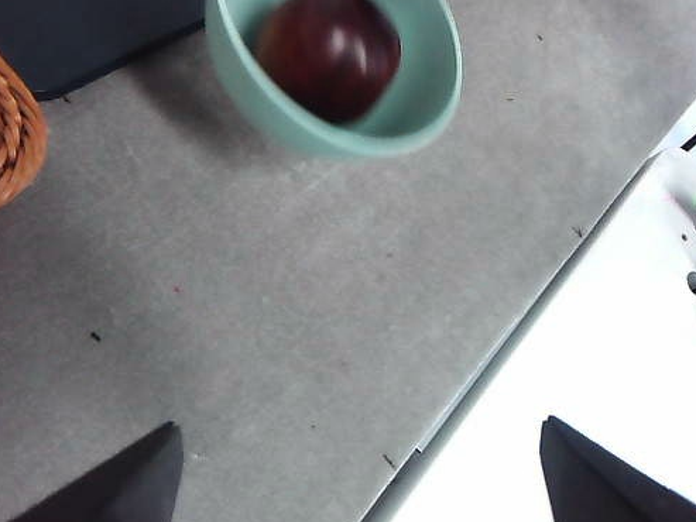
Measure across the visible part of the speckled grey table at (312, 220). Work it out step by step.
Actual size ≈ 25.8 cm
Endpoints: (126, 67), (484, 360)
Size in the image = √((484 − 126)² + (360 − 67)²) = 463 px
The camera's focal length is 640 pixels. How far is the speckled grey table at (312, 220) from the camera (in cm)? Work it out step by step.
Distance from the camera = focal length × actual size ÷ size in the image = 640 × 25.8 ÷ 463 = 35.7 cm
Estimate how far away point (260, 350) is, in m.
0.327
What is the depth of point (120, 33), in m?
0.342
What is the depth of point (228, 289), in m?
0.329
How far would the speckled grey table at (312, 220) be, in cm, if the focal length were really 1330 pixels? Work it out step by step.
Distance from the camera = focal length × actual size ÷ size in the image = 1330 × 25.8 ÷ 463 = 74.1 cm
